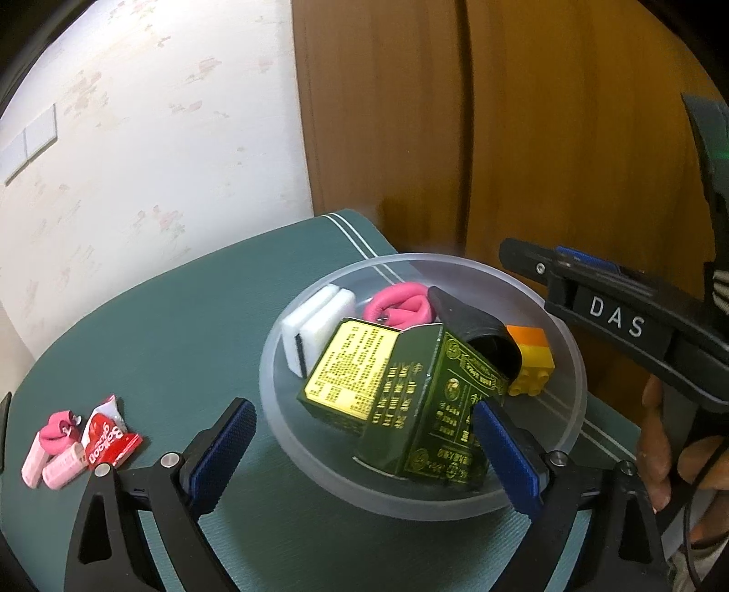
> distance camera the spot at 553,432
About 14.9 centimetres
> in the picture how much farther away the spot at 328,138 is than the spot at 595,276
About 33.2 centimetres
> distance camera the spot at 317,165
About 46.4 centimetres
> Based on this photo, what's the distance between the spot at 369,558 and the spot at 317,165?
About 55.1 centimetres
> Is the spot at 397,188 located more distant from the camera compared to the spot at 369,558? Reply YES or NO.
YES
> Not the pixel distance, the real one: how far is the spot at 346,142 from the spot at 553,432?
About 42.8 centimetres
